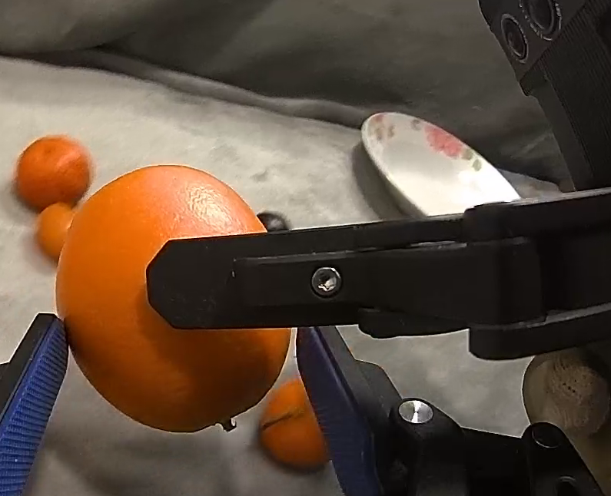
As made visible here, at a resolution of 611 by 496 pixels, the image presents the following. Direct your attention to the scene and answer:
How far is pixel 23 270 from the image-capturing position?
18.4 cm

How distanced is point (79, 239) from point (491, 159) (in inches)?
20.75

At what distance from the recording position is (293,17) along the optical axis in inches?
13.81

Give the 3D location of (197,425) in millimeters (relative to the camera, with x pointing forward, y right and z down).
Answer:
(110, -25, 45)

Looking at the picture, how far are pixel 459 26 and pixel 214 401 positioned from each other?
41.4 centimetres

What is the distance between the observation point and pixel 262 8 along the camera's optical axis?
0.34 meters

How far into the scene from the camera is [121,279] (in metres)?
0.10

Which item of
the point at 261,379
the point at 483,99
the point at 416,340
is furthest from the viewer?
the point at 483,99

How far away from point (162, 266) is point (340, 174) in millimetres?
283

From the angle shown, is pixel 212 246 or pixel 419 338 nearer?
pixel 212 246

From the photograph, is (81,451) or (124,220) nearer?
(124,220)

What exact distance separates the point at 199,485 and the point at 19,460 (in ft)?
0.33

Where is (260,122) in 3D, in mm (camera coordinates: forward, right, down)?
(368, -35, -100)

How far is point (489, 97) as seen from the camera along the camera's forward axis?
0.47 meters

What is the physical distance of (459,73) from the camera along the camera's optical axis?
0.44m

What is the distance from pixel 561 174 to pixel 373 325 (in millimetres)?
639

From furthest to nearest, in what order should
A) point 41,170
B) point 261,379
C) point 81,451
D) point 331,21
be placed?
point 331,21 > point 41,170 > point 81,451 > point 261,379

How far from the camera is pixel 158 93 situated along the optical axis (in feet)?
1.09

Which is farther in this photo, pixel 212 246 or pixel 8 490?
pixel 212 246

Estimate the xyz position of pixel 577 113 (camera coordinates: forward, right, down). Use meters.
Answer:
(0.120, 0.084, -0.036)

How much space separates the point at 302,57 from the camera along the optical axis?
1.246 ft

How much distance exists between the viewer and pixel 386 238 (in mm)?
78

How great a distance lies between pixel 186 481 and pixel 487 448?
119 mm
